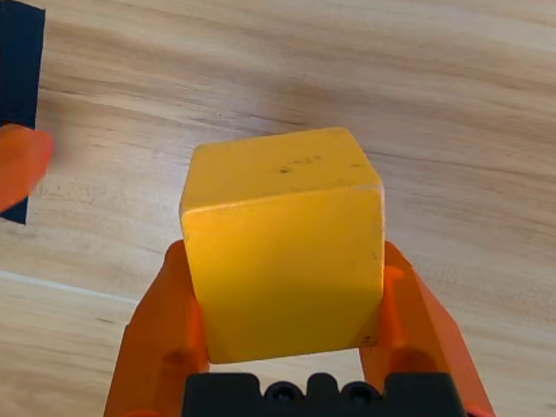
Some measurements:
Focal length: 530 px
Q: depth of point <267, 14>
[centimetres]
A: 23.4 centimetres.
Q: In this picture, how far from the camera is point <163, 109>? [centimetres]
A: 24.5 centimetres.
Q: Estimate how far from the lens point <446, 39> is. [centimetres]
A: 23.3 centimetres.
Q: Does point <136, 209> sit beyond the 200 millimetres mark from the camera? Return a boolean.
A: True
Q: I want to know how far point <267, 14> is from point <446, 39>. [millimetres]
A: 78 millimetres.
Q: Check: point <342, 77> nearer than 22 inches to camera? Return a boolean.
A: True
